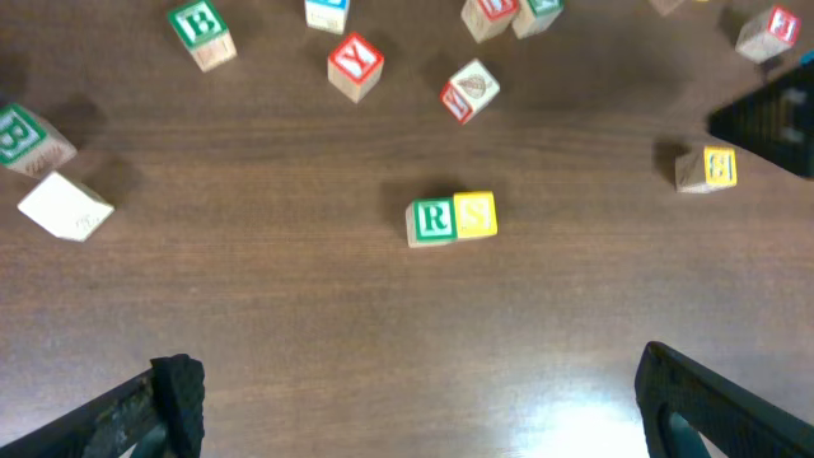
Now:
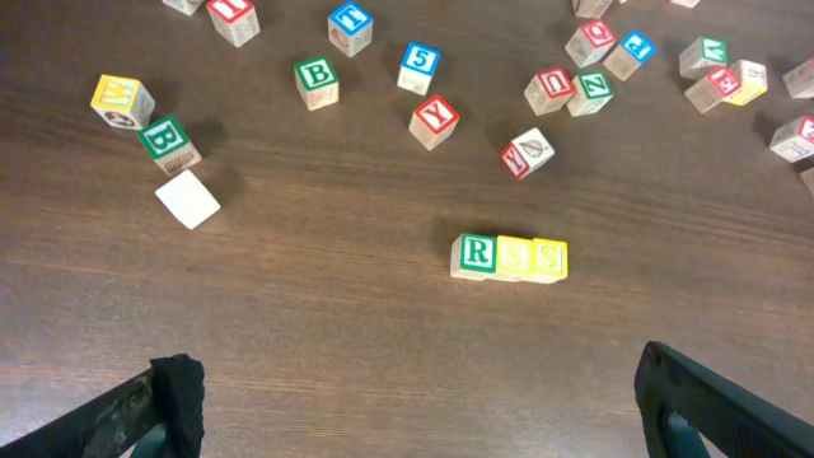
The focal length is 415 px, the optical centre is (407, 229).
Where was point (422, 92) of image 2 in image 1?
[339, 29]
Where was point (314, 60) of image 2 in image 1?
[192, 4]
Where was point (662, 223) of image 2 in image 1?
[623, 152]
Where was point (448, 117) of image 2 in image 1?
[370, 61]
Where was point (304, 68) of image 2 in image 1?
[181, 18]
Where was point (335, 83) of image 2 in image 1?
[224, 33]
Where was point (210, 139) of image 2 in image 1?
[82, 124]
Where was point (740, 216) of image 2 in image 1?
[705, 133]
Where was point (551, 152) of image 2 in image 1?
[495, 88]
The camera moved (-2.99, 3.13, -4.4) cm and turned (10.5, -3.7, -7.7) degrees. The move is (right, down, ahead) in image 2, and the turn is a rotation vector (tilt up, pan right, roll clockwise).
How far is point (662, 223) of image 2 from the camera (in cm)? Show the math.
Match in image 1: (623, 152)
Lens distortion: small
Corrected for the turn = (623, 152) rotated by (-10.5, 3.7, 7.7) degrees = (659, 259)
Disparity in y = 259 - 223 = 36 px
Pixels from centre = 259 - 229 = 30 px
Depth = (focal length * move down - pixels from centre * move ahead) / disparity = (415 * 3.13 - 30 * (-4.4)) / 36 = (1298.95 - (-132)) / 36 = 1430.95 / 36 = 39.7 cm
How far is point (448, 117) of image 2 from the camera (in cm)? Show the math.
Match in image 1: (370, 61)
Lens distortion: small
Corrected for the turn = (370, 61) rotated by (-10.5, 3.7, 7.7) degrees = (415, 143)
Disparity in x = 415 - 448 = -33 px
Pixels from centre = 415 - 407 = 8 px
Depth = (focal length * move right - pixels from centre * move ahead) / disparity = (415 * (-2.99) - 8 * (-4.4)) / (-33) = (-1240.85 - (-35.2)) / (-33) = -1205.65 / (-33) = 36.5 cm
